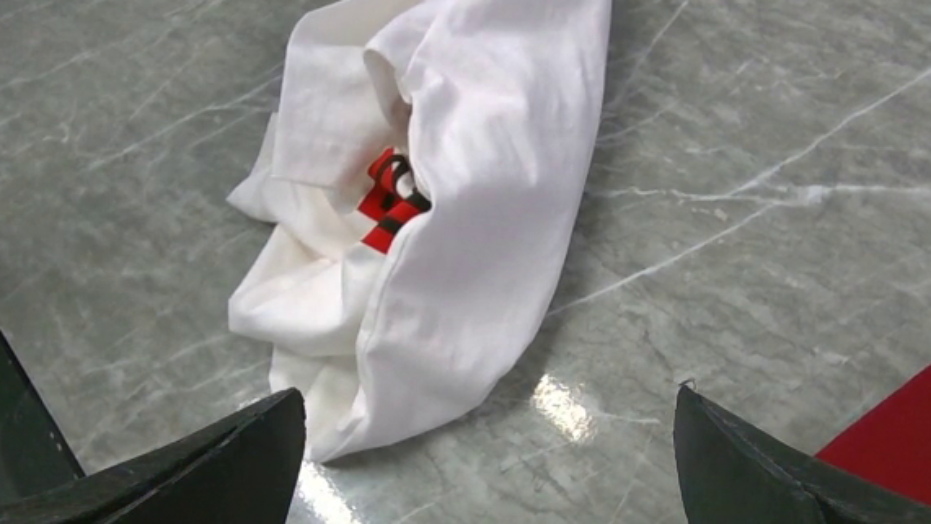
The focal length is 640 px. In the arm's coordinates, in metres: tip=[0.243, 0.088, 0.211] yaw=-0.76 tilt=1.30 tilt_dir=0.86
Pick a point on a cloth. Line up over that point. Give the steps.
Cloth: pixel (465, 62)
Going straight down, the gripper lands at: (571, 522)
Offset right in the image ≈ -0.038 m
Offset up in the image ≈ 0.226 m
Image right, in the arm's axes = (cos(yaw), sin(yaw)) = (cos(-0.76), sin(-0.76)) = (0.725, -0.689)
Image up, in the arm's axes = (-sin(yaw), cos(yaw)) = (0.689, 0.725)
Move = offset right · image right + offset up · image up = -0.038 · (0.725, -0.689) + 0.226 · (0.689, 0.725) = (0.128, 0.190) m
Goal = tip + move = (0.243, 0.088) + (0.128, 0.190) = (0.371, 0.278) m
Distance to move = √(0.128² + 0.190²) = 0.229 m
Lined up already (within 0.02 m)? 0.229 ≥ 0.02, so no
